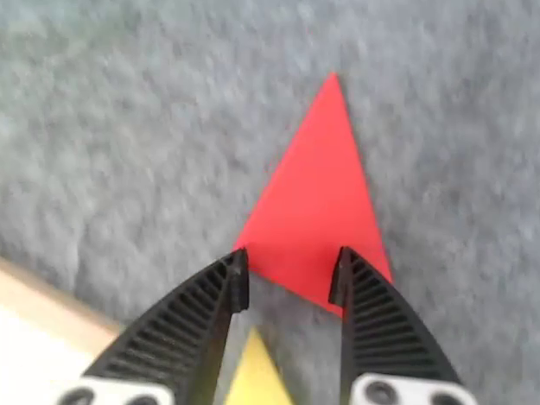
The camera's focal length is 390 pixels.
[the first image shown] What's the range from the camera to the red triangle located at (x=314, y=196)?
It's 130mm away.

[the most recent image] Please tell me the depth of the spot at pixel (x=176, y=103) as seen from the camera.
The depth is 124mm.

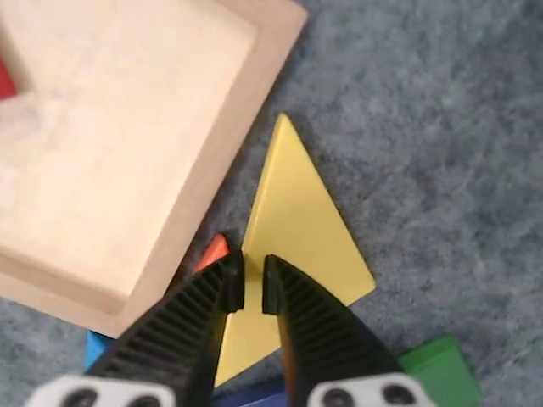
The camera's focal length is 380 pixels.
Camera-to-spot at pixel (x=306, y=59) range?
About 107mm.

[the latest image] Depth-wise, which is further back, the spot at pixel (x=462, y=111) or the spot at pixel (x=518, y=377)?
It's the spot at pixel (x=518, y=377).

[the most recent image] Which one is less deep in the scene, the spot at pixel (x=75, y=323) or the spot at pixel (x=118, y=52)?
The spot at pixel (x=118, y=52) is closest.

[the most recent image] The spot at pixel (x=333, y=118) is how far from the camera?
114mm or so.

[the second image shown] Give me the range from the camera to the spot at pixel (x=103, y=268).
I'd say 131mm.

